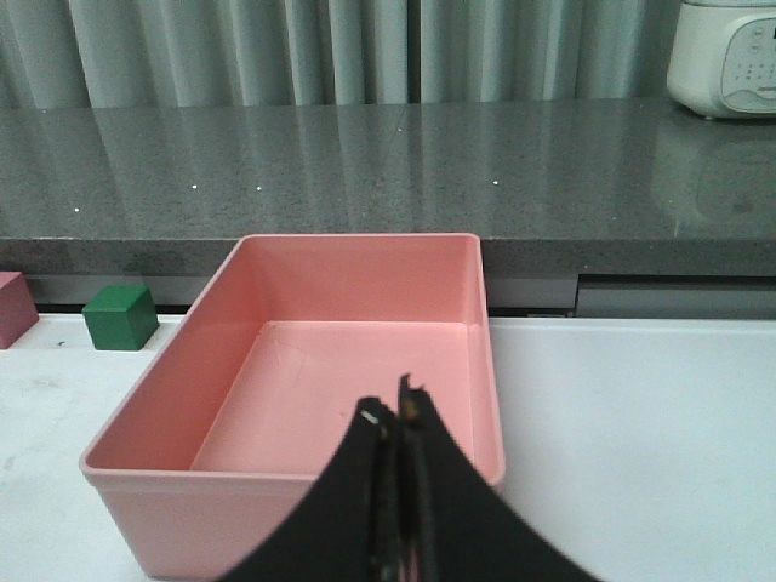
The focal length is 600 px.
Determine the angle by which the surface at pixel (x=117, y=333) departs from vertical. 0 deg
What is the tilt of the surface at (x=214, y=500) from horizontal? 86 deg
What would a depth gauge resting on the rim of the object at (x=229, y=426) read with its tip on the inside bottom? 10 centimeters
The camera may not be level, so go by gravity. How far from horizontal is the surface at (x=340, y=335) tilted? 0 deg
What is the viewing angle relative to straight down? 59 deg
